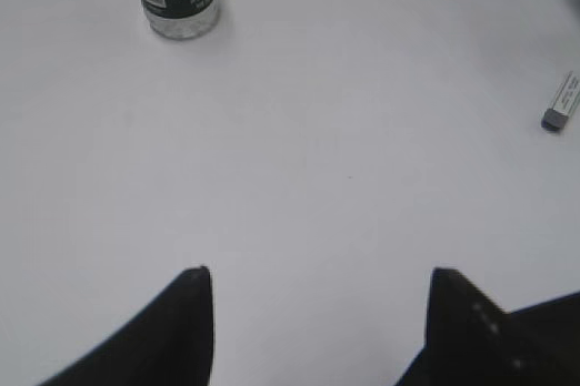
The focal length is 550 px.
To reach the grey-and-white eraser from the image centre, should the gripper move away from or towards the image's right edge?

Towards

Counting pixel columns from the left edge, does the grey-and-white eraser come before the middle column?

No

